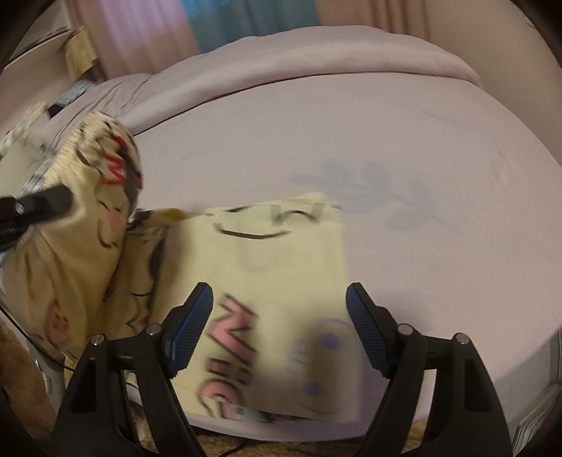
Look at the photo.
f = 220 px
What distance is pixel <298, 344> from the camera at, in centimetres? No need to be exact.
13 centimetres

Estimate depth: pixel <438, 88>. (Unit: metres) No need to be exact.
0.31 metres

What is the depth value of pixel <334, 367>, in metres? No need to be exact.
0.12 metres

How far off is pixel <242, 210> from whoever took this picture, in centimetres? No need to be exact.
21 centimetres

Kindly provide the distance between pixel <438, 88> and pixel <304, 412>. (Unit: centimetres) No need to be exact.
59 centimetres

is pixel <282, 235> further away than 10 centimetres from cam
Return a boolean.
true

